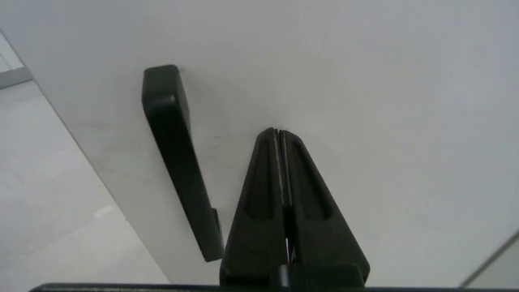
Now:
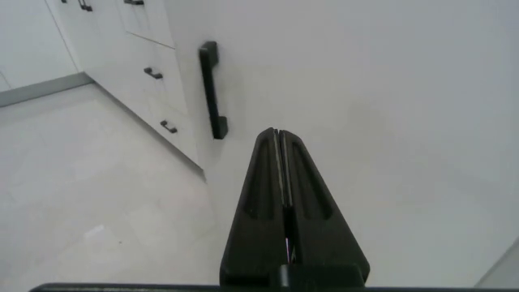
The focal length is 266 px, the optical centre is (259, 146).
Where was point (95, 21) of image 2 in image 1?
out of view
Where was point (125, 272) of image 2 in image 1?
[133, 246]
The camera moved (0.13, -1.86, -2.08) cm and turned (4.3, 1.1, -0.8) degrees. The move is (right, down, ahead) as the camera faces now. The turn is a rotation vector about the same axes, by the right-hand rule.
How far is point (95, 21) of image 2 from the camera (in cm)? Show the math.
Match in image 1: out of view, so can't triangulate
Depth by eye ≈ 126.9 cm
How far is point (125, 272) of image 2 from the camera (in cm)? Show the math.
Match in image 1: (133, 246)
Lens distortion: small
Corrected for the turn = (133, 246) rotated by (-4.3, -1.1, 0.8) degrees = (121, 269)
Shift in x = 121 − 125 = -4 px, too small to triangulate
Depth by eye ≈ 82.9 cm
